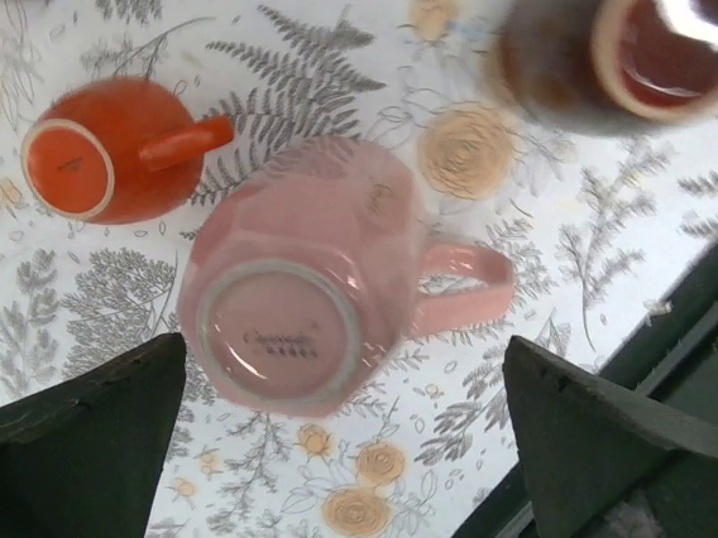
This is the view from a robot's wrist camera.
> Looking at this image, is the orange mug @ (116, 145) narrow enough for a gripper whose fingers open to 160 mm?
Yes.
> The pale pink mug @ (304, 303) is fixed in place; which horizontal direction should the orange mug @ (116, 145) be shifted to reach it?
right
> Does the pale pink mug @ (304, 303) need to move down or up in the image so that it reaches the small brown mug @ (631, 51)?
up
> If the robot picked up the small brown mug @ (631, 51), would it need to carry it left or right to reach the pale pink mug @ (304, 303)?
left
